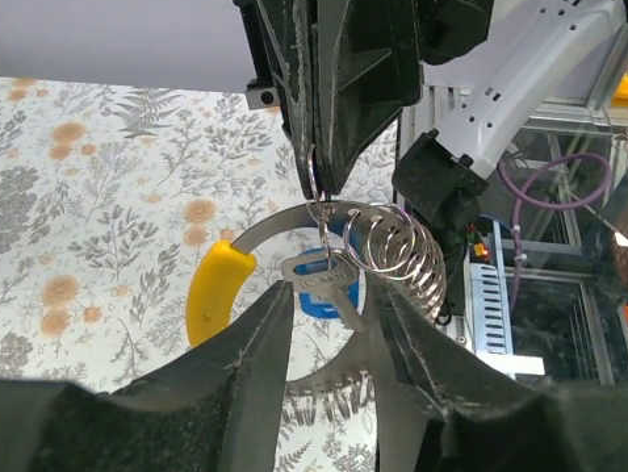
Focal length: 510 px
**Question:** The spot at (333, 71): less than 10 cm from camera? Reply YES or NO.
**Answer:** NO

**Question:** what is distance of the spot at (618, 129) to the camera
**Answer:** The spot at (618, 129) sits about 74.1 cm away.

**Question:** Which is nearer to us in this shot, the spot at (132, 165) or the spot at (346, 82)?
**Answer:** The spot at (346, 82), by the look of it.

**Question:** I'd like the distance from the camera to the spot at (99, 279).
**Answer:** About 59.7 cm.

